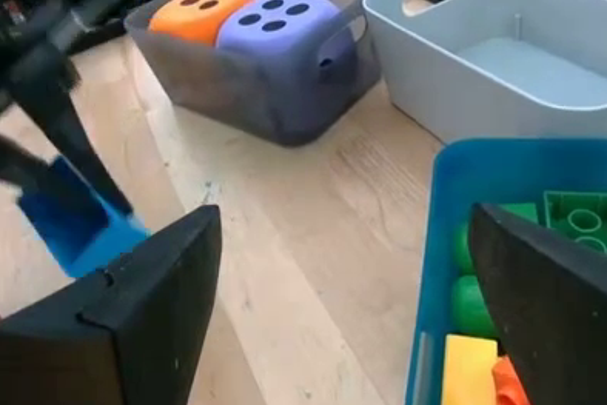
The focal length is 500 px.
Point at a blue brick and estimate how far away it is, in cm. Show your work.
Position in the image: (73, 220)
Edge pixels: (48, 250), (103, 195)
Span in pixels = sqrt((103 - 48)^2 + (250 - 195)^2) = 78 px
True span: about 3.6 cm
Depth = focal length * true span / span in pixels = 500 * 3.6 / 78 = 23.1 cm
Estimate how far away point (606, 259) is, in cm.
7.6
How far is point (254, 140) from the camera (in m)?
0.39
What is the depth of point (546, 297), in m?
0.08
